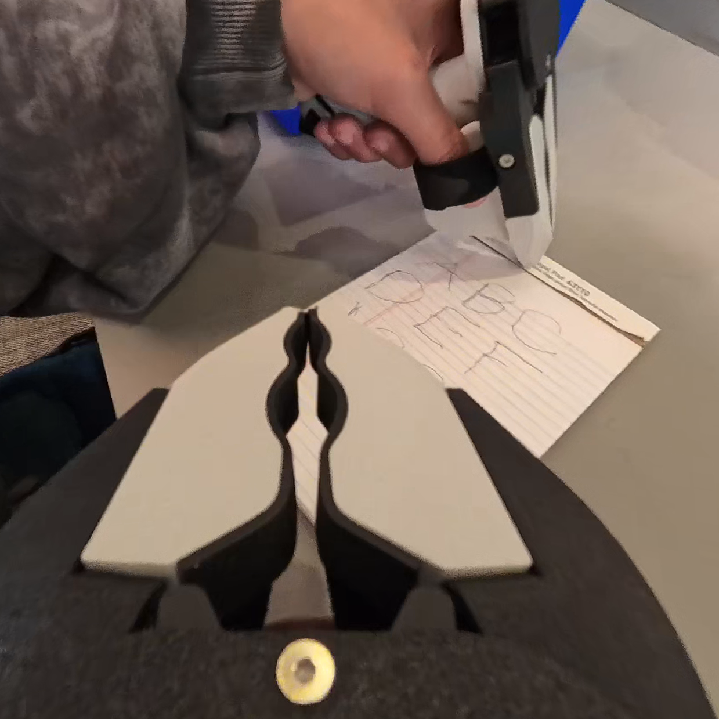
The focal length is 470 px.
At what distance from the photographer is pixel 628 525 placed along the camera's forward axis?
8.23 inches

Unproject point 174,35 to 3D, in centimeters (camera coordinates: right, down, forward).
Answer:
(-7.2, -12.5, 16.9)

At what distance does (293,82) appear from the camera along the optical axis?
20.9 cm

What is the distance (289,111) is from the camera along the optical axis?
13.02 inches

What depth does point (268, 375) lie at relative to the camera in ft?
0.32

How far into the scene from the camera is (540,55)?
0.627 feet

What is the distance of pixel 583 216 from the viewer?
32.0 centimetres

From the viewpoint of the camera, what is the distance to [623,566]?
6.9cm

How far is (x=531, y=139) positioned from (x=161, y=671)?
0.722 feet

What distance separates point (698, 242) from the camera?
0.31 m

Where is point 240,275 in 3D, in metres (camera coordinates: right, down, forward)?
(-0.072, -0.051, 0.268)

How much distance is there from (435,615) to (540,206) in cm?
21.2

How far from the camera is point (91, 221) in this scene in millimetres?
195

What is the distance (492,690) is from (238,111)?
233 millimetres

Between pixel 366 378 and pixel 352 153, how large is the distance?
18.6 centimetres

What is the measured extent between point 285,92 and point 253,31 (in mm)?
28

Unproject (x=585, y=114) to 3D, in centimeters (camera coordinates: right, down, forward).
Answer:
(17.6, -19.8, 39.1)
